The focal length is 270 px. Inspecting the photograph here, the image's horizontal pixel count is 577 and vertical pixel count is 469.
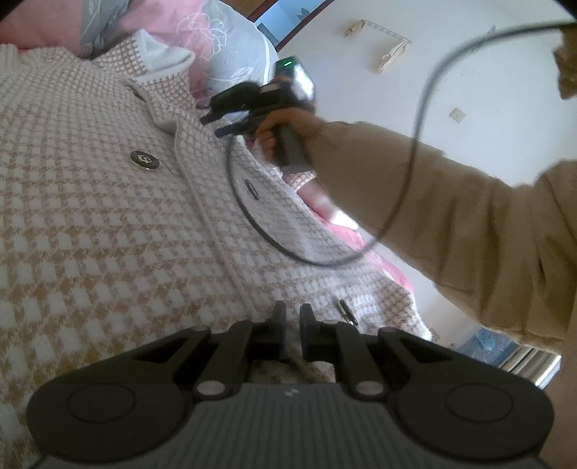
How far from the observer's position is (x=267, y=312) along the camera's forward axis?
0.162 m

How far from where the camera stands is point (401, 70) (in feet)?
4.648

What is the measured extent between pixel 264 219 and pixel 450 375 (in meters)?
0.218

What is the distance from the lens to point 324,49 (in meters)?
1.624

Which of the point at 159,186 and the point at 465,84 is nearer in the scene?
the point at 159,186

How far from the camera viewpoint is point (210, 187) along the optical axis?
0.224 meters

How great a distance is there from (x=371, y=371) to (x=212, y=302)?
0.303ft

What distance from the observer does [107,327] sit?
0.080 meters

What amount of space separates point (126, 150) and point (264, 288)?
0.531 feet

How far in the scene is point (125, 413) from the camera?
0.045 m

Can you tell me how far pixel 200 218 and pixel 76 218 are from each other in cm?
9.8

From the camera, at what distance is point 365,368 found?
0.071 meters

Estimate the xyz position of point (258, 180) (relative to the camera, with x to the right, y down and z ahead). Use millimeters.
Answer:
(-47, -96, 391)

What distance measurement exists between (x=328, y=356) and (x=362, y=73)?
1925 mm

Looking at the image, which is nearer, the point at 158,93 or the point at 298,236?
the point at 298,236

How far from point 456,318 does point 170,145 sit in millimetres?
1781

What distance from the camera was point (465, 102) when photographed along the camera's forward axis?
127.9 centimetres

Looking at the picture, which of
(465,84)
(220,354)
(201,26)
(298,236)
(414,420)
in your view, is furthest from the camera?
(465,84)

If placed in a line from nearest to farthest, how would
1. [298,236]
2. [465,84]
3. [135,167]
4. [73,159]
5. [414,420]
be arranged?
[414,420], [73,159], [135,167], [298,236], [465,84]

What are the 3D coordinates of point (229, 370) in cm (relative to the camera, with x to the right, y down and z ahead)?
(-1.7, 3.5, 6.9)

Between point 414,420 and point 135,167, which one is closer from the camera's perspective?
point 414,420

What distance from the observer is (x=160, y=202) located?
0.169m

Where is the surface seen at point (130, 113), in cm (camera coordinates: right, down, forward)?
(-19.4, -16.1, 26.0)
